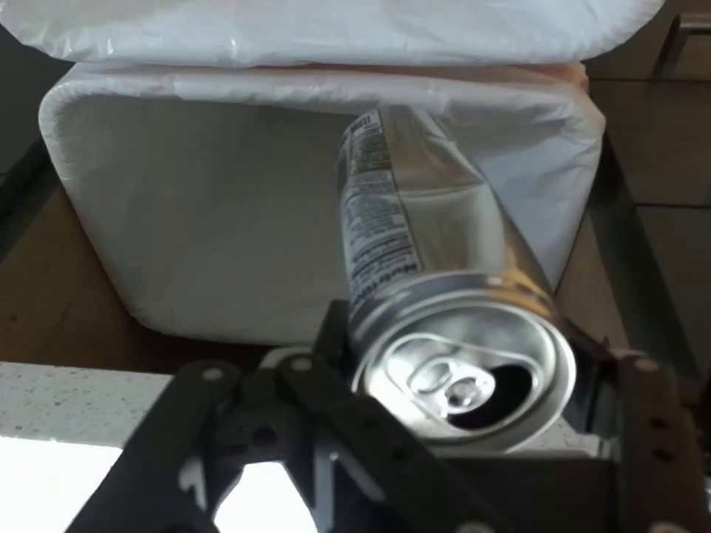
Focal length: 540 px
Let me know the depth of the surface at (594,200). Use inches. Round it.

15 inches

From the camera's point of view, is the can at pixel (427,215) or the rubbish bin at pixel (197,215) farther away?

The rubbish bin

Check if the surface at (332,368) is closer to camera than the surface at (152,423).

No

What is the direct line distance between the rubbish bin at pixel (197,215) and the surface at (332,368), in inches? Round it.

15 inches

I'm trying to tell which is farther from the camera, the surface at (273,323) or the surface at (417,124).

The surface at (273,323)

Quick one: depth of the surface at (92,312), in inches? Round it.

18 inches

